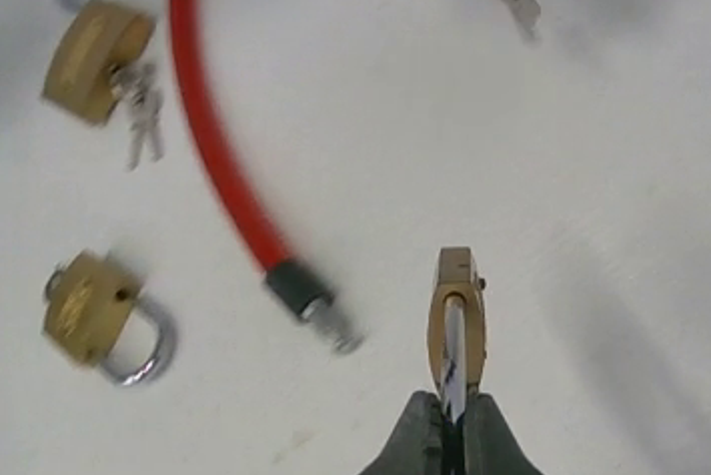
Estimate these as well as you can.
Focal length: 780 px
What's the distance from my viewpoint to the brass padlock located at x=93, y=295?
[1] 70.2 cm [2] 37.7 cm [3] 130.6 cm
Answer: [2]
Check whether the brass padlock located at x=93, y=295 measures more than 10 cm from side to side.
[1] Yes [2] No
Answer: [2]
